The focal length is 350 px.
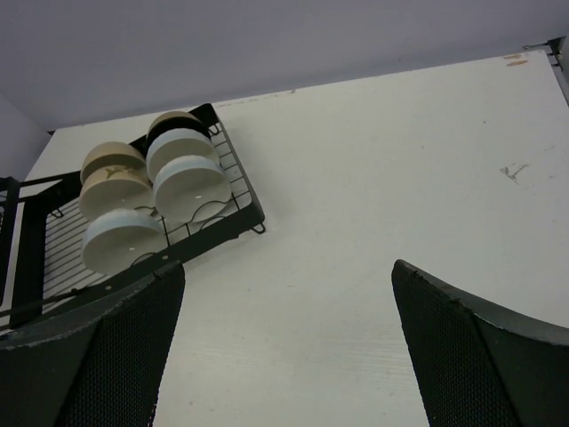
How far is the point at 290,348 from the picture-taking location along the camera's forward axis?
0.433 meters

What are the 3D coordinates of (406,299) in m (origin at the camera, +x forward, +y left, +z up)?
(0.134, -0.044, -0.031)

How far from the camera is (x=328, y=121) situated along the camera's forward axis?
2.027ft

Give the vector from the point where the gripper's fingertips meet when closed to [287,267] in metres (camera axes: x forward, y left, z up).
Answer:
(0.342, 0.004, -0.049)

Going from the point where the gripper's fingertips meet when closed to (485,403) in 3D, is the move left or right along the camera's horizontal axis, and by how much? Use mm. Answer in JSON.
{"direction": "right", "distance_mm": 46}

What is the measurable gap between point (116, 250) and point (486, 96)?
2.015 ft

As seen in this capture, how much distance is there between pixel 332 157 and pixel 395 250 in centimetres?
19.3

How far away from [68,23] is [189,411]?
0.732m

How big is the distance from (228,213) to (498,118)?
442 mm

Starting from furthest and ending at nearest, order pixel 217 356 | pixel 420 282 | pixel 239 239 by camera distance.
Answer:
1. pixel 239 239
2. pixel 217 356
3. pixel 420 282

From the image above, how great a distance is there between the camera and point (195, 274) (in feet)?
1.736

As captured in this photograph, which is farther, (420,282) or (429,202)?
(429,202)

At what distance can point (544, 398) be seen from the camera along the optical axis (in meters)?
0.062

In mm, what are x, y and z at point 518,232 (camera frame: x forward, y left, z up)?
(429, -281, -17)

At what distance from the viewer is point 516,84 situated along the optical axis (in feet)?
1.799

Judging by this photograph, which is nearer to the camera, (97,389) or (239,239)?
(97,389)

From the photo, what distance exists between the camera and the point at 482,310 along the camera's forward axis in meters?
0.091

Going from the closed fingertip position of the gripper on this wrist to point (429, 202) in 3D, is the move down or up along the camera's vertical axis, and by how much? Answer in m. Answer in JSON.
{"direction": "up", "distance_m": 0.041}

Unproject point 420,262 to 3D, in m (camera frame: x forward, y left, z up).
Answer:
(0.443, -0.164, -0.055)

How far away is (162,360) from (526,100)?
0.615 m

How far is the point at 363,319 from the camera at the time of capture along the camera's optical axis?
16.77 inches

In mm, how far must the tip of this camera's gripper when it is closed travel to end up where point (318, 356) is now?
308

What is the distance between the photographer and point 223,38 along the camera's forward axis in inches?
26.04

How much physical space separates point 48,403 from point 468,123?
0.594 metres

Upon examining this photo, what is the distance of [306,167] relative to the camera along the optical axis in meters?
0.577

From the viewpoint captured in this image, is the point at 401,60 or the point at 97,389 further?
the point at 401,60

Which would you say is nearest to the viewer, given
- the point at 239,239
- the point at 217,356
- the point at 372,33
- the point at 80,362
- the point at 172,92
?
the point at 80,362
